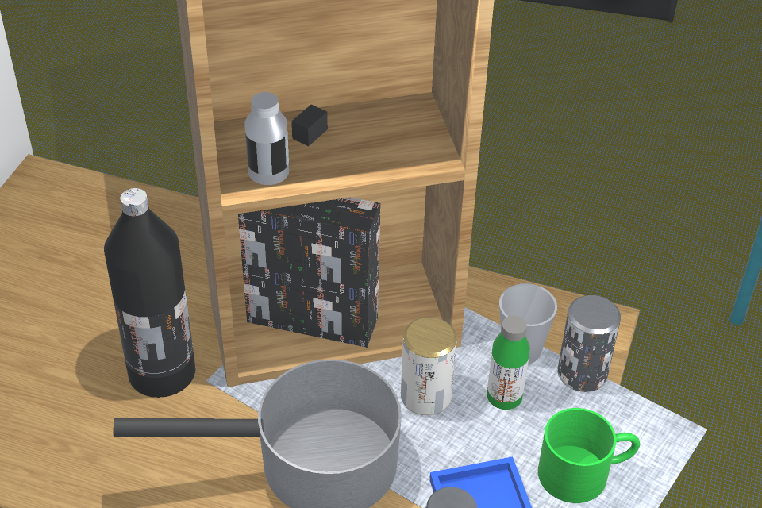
1. Report the depth value at the spot at <226, 121>. Give it in meters.
1.54
2. Guess how far the can at pixel <588, 343> is from the lens. Give it in meters.
1.59
3. Estimate the real-world distance between the block at pixel <309, 125> and the can at pixel <588, 343>. Give it in meters.
0.44
